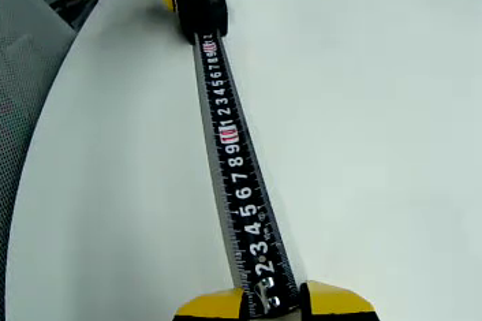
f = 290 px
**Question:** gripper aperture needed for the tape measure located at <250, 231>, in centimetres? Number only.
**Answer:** 2.5

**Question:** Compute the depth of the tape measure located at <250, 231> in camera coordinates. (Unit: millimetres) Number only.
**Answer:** 136

